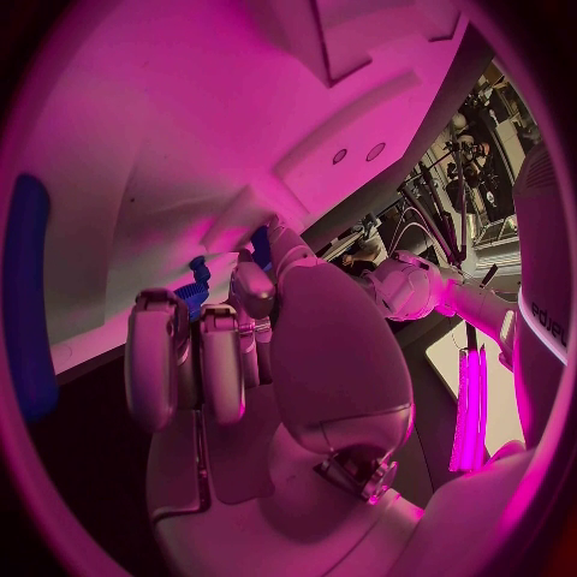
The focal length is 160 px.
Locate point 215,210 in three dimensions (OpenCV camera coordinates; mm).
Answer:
(-41, -37, 88)

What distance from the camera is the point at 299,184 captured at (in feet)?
0.335

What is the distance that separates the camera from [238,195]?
0.291 ft

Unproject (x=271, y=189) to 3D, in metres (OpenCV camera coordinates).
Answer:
(-0.009, -0.054, 0.103)

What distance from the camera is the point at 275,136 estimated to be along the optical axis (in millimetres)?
66

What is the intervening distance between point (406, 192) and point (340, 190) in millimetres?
509

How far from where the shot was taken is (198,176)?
6.0cm

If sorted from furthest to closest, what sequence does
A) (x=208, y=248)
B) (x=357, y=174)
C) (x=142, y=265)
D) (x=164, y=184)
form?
(x=357, y=174), (x=208, y=248), (x=142, y=265), (x=164, y=184)

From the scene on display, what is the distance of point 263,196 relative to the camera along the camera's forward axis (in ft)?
0.320

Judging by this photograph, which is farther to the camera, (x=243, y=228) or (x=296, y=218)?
(x=296, y=218)

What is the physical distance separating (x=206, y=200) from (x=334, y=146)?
3.14 inches

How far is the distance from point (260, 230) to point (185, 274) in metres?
0.072

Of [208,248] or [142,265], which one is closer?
[142,265]

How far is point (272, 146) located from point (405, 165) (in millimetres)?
334

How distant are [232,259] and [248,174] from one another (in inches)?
3.76

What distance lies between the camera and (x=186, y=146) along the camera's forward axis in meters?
0.045

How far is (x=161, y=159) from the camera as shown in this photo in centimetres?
4.2

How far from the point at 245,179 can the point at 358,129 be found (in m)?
0.074

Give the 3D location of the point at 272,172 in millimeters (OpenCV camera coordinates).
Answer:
(-7, -57, 89)

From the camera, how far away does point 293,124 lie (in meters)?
0.064

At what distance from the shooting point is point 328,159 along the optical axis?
0.301 ft

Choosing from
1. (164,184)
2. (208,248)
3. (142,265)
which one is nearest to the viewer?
(164,184)
